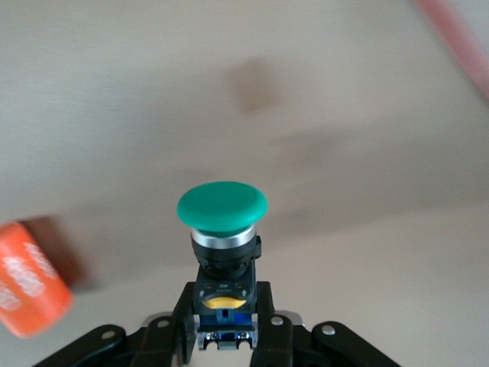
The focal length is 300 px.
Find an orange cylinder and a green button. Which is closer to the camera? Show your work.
Orange cylinder: pixel (36, 297), depth ~ 23.4 cm
Green button: pixel (218, 208), depth ~ 12.0 cm
Depths: 12.0 < 23.4
Closer to the camera: green button
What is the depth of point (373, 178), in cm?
19.9
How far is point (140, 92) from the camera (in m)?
0.187
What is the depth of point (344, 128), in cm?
18.6
